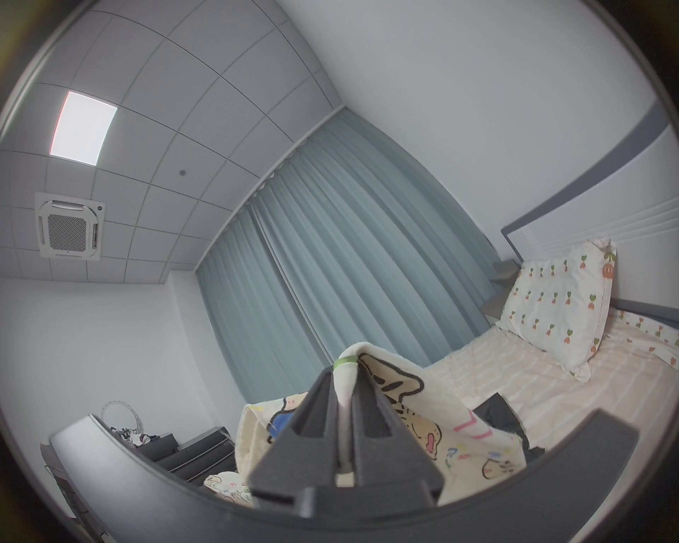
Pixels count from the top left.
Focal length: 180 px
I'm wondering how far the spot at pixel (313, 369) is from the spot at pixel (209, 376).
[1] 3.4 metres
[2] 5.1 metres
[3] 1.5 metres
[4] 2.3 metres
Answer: 3
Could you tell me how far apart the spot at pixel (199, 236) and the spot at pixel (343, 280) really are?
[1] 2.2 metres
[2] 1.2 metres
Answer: 1
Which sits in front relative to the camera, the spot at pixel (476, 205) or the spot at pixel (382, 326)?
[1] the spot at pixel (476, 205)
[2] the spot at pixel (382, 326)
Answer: 1
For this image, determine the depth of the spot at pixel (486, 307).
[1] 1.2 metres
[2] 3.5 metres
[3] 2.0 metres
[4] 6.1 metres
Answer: 1
